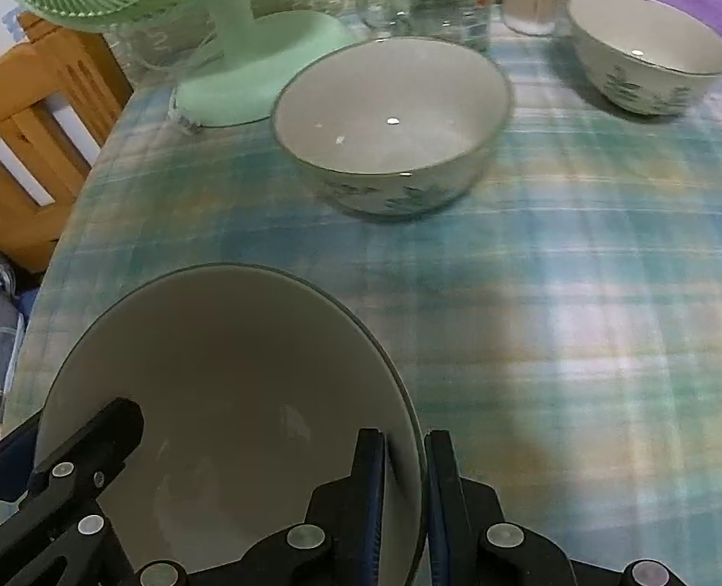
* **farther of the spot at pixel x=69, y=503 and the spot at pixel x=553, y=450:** the spot at pixel x=553, y=450
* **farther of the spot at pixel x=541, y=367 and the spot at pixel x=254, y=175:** the spot at pixel x=254, y=175
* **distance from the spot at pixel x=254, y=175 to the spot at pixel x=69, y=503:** 25.7 centimeters
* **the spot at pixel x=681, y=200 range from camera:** 24.6 centimeters
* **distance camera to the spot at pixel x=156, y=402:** 14.7 centimeters
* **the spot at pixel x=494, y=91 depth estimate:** 22.5 centimeters
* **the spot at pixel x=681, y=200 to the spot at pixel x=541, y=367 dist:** 15.6 centimeters
